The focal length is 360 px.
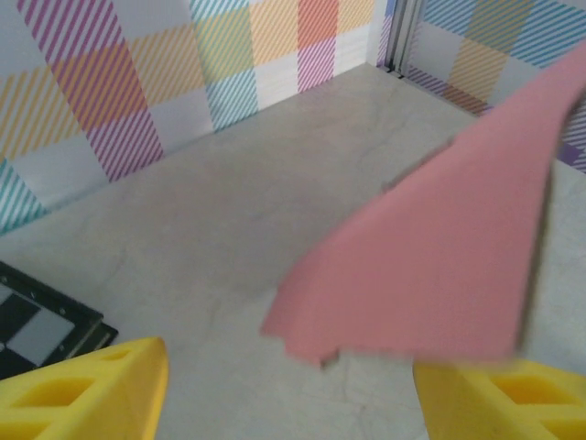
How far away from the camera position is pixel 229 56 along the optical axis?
20.36 inches

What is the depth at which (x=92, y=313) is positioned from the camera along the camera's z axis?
334 millimetres

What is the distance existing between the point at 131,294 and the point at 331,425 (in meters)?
0.245

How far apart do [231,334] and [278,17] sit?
1.479ft

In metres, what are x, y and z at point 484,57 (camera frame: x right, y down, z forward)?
(0.347, -0.289, 0.627)

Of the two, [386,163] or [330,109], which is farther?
[330,109]

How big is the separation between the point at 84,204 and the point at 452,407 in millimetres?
506

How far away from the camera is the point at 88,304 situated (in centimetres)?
38.3

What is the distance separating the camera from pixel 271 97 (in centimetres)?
61.5

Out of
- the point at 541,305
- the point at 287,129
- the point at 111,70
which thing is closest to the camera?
the point at 541,305

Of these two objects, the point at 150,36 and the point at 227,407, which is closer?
the point at 227,407

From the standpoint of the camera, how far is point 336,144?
0.557 m

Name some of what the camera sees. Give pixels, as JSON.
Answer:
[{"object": "box", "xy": [439, 258]}]

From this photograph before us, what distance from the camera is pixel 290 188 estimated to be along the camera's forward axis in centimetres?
49.6

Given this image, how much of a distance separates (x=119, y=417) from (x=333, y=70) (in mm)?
696

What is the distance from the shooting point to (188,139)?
0.556 meters

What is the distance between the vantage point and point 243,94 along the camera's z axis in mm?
573

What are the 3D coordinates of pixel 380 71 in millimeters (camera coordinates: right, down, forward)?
(181, -292, 700)
